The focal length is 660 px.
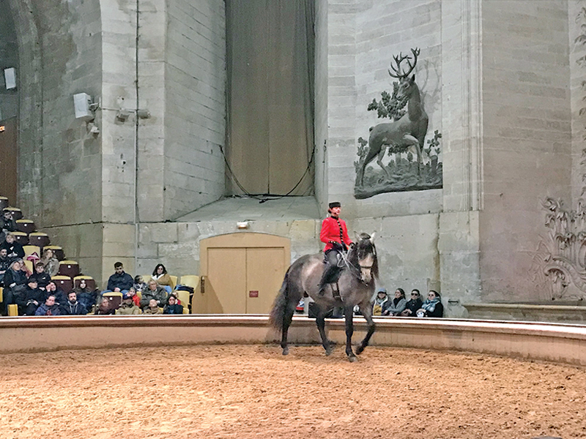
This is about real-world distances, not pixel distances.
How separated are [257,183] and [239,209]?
5.33 feet

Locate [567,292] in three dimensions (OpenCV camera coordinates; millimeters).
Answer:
(5121, 1361, 12273)

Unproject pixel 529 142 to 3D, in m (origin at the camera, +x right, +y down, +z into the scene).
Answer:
(4.55, -1.48, 12.62)

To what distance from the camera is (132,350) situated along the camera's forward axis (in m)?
8.73

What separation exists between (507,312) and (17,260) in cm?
887

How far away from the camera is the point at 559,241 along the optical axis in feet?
40.8

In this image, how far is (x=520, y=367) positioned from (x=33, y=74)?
14.4 m

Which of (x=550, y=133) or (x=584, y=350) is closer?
(x=584, y=350)

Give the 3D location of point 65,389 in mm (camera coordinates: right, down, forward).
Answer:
(-2107, 1578, 6090)

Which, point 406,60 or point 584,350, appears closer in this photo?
point 584,350

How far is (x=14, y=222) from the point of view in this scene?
15.7 m

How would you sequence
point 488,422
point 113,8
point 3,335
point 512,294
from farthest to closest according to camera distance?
point 113,8
point 512,294
point 3,335
point 488,422

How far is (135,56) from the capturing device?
15430 mm

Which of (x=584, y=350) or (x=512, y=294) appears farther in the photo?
(x=512, y=294)

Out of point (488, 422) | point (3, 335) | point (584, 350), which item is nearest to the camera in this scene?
point (488, 422)

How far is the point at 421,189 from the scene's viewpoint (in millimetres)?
13070

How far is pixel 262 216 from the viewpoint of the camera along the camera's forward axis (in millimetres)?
15352

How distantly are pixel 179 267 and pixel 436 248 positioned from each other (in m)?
5.89

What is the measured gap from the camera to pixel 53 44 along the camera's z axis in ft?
54.0

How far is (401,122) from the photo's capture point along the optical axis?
13.3 meters

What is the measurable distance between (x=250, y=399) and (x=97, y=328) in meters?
3.91

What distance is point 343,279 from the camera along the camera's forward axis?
25.0 feet

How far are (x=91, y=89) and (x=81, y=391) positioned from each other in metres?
10.8
